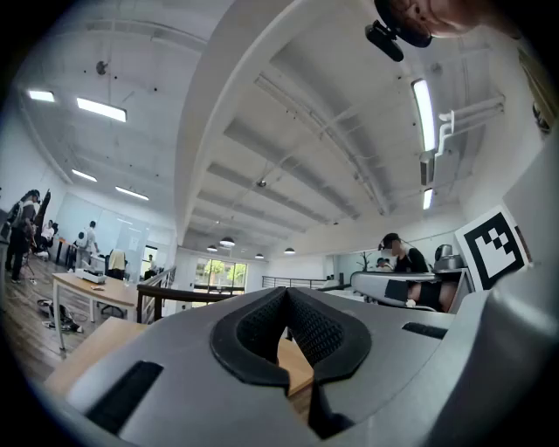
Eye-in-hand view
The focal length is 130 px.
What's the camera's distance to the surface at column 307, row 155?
270.5cm
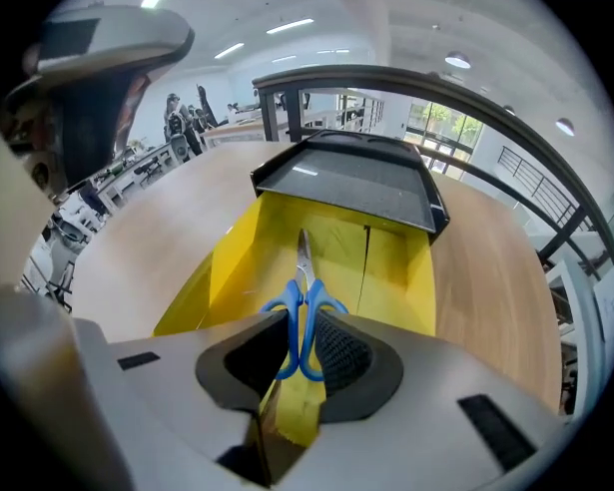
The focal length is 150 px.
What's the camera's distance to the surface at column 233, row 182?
29.4cm
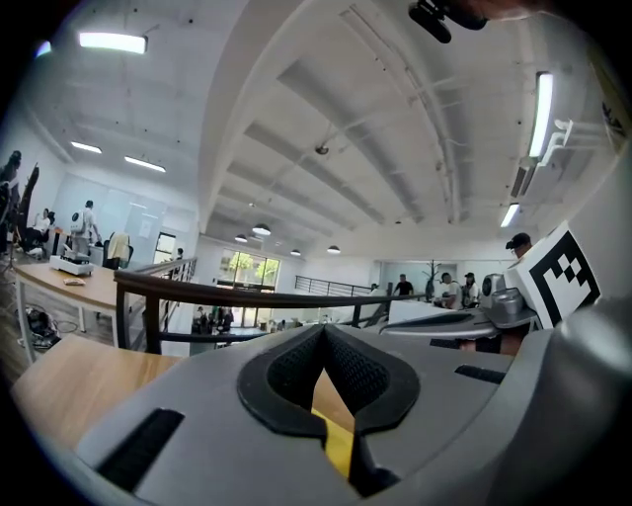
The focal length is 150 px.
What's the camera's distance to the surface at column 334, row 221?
575.1cm
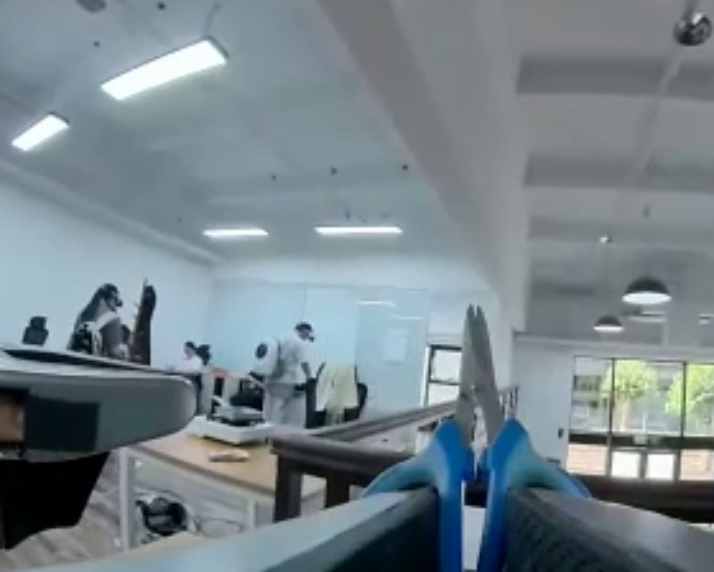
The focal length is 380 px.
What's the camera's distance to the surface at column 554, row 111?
310.0cm
